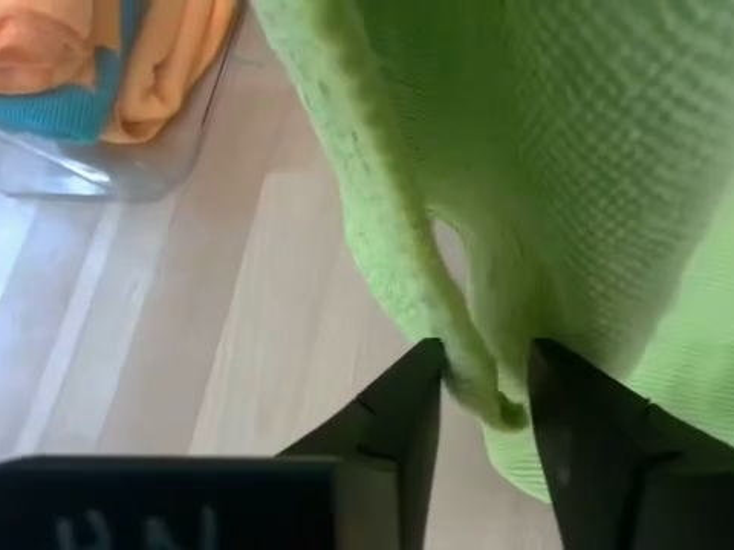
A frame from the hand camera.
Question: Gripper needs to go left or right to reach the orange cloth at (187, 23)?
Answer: left

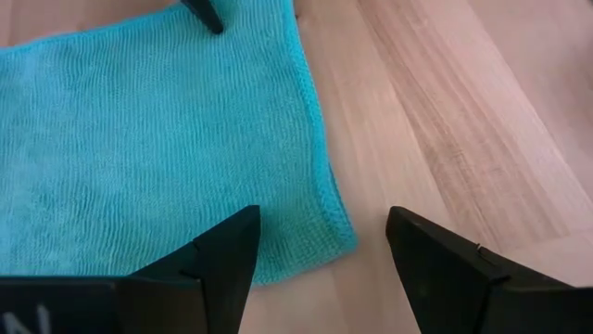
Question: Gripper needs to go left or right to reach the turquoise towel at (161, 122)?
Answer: left

